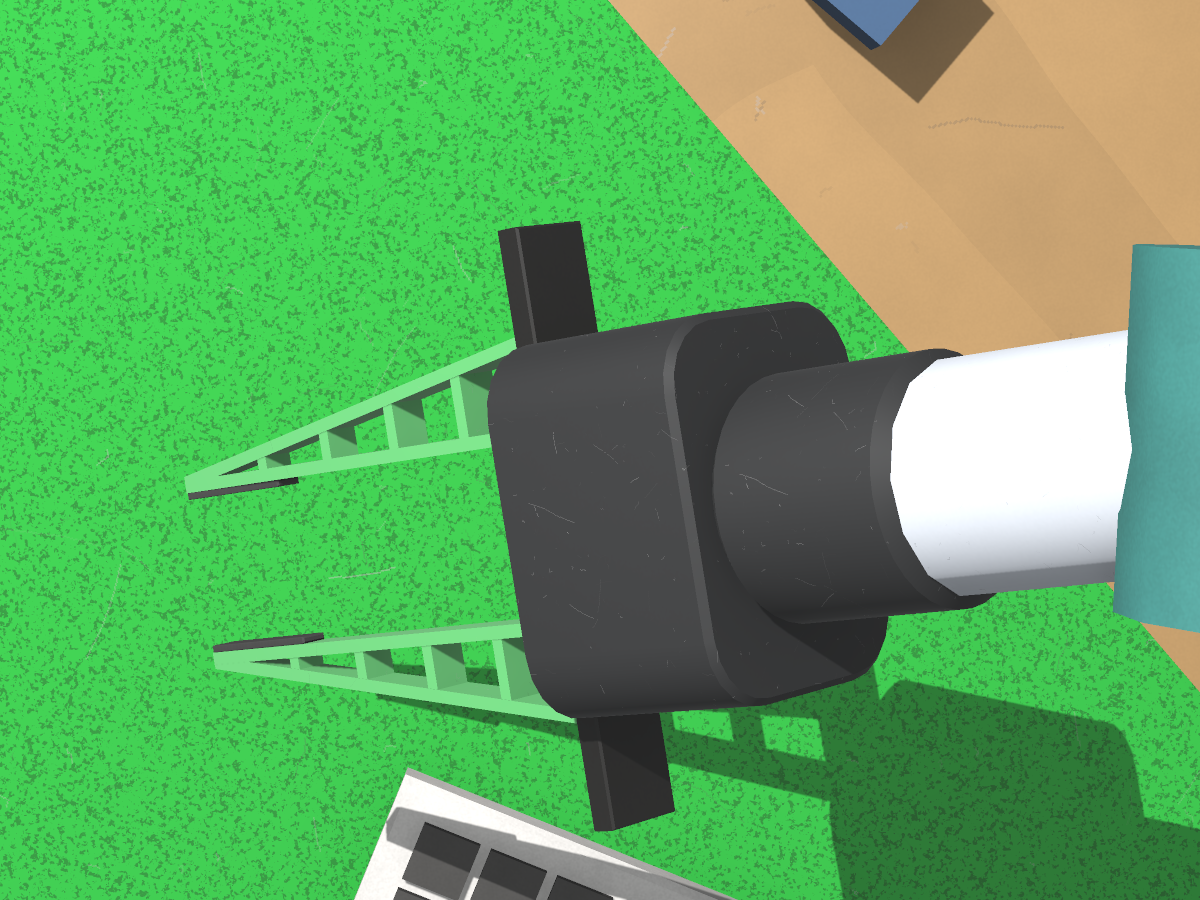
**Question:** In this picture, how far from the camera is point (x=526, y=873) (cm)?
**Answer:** About 84.4 cm.

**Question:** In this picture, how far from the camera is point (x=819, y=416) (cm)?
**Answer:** About 59.1 cm.

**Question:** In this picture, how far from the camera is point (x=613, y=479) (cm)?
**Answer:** About 61.4 cm.

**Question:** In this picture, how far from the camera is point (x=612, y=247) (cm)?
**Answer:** About 84.7 cm.

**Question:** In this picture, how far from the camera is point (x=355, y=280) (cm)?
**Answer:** About 84.7 cm.

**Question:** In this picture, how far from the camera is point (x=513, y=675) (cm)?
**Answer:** About 67.5 cm.

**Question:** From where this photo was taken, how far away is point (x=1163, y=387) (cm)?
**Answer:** Around 53.2 cm.

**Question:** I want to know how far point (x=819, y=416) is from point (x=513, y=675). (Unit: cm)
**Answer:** About 11.6 cm, straight-line.

